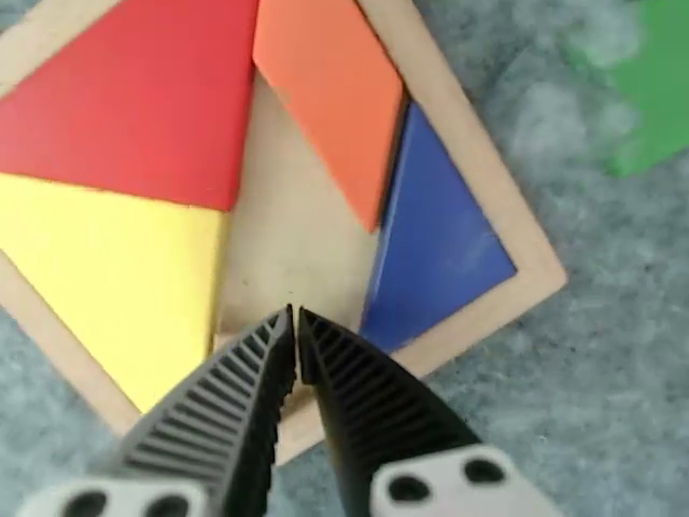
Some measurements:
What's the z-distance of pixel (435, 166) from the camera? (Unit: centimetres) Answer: 11.6 cm.
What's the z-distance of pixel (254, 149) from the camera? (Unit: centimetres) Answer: 12.1 cm.
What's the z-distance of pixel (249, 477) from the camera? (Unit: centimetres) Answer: 8.2 cm.
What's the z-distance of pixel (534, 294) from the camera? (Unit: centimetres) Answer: 12.2 cm.
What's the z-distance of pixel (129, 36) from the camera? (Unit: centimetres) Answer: 11.0 cm.
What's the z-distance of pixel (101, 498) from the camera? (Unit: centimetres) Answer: 7.0 cm.
